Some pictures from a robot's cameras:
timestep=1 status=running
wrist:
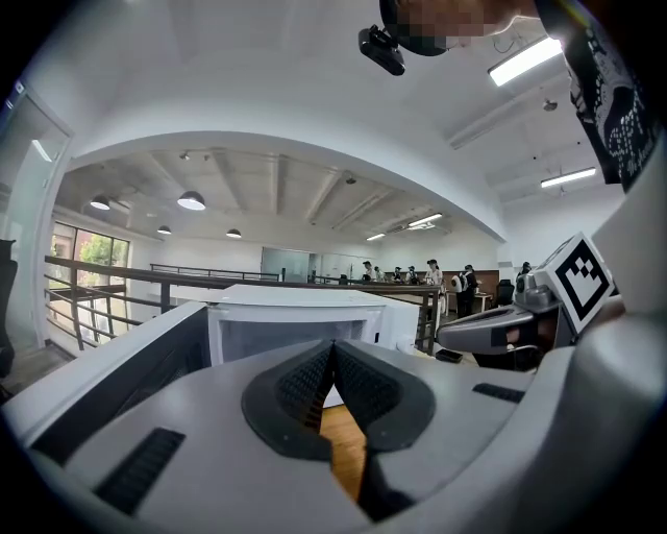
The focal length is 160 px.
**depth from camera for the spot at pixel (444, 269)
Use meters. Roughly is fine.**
About 4.2 m from the camera.

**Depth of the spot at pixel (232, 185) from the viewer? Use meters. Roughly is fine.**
Roughly 3.4 m from the viewpoint.

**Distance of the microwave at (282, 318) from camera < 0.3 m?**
Yes.

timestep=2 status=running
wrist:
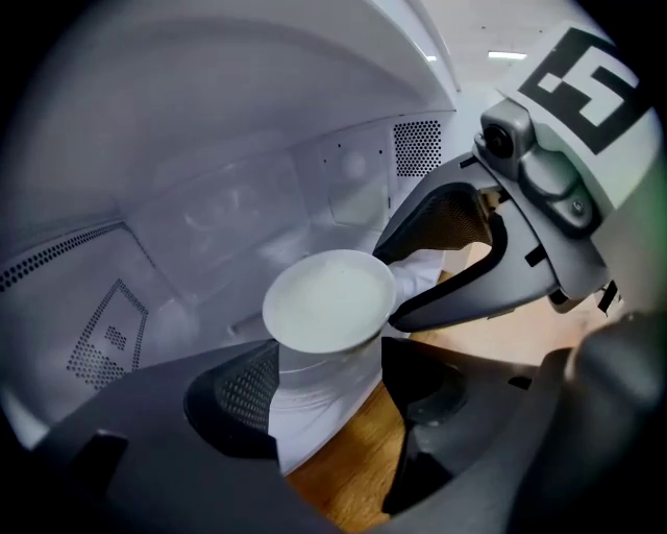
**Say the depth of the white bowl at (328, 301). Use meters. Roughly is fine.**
0.1 m or so.

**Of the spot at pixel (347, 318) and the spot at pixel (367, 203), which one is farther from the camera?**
My answer is the spot at pixel (367, 203).

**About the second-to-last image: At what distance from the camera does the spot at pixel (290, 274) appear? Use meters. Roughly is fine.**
It's 4.9 m away.

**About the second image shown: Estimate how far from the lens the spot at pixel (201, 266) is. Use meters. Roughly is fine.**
Roughly 0.2 m from the viewpoint.

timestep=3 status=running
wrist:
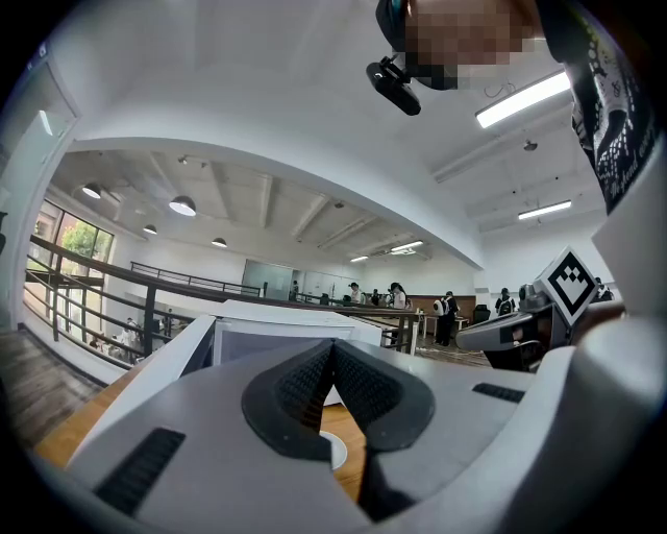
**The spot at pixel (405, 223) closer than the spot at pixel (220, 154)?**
No.

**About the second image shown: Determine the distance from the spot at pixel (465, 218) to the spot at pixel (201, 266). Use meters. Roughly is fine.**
Estimated: 0.3 m.

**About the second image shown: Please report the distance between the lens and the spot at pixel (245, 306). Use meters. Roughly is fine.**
0.2 m, roughly.

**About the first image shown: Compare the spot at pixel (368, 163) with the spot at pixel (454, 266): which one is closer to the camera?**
The spot at pixel (368, 163), I think.

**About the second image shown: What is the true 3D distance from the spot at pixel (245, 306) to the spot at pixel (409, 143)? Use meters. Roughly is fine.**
About 0.3 m apart.

